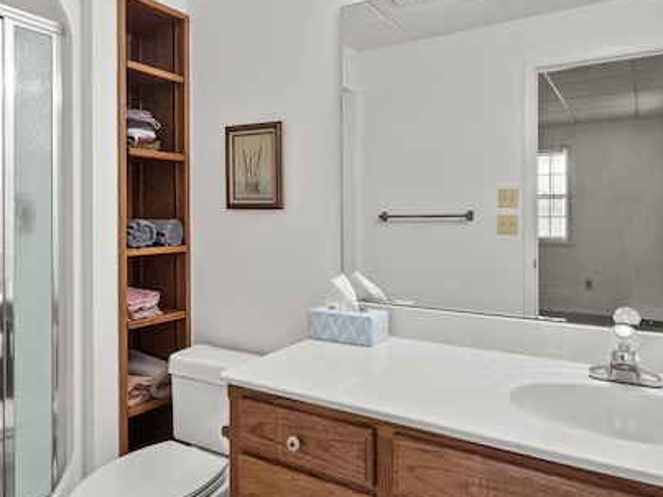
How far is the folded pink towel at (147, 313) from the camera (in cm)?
221.5
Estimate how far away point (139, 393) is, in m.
2.184
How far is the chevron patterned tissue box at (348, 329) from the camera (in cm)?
170.8
